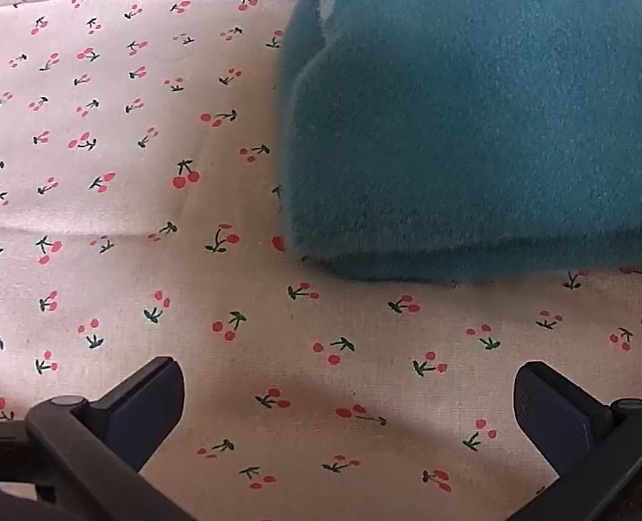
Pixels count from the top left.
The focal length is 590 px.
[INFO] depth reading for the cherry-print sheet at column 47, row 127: 0.305 m
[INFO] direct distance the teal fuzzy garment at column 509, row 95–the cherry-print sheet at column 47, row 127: 0.249 m
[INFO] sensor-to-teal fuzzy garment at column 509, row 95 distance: 0.222 m
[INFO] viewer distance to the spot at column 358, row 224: 0.204 m
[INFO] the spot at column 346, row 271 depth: 0.231 m
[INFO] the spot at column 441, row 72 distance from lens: 0.228 m
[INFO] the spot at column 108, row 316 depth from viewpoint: 0.227 m
